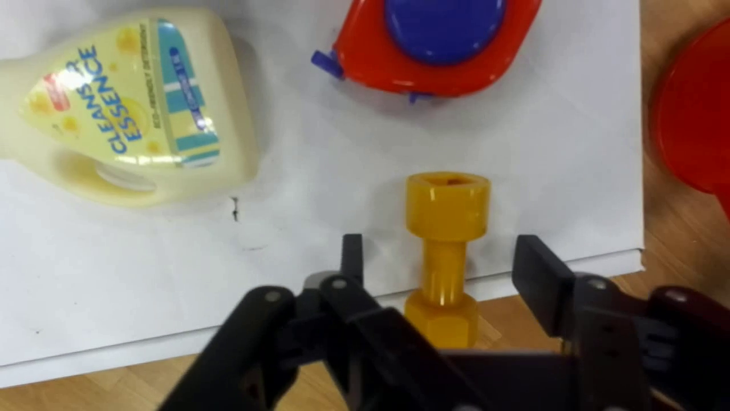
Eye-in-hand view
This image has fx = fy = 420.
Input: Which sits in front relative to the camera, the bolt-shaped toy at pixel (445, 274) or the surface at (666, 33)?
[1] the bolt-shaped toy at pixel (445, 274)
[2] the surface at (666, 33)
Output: 1
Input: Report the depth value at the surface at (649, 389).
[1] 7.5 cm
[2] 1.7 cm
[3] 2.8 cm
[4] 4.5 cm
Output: 1
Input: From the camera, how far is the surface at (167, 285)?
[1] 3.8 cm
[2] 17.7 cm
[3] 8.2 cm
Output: 2
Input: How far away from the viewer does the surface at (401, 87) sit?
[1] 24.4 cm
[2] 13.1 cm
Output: 2
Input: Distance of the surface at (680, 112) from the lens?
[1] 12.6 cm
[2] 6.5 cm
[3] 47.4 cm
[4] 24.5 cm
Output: 4
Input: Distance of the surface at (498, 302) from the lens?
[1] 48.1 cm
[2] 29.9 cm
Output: 2
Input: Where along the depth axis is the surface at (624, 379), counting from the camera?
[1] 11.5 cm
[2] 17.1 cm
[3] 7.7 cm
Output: 3
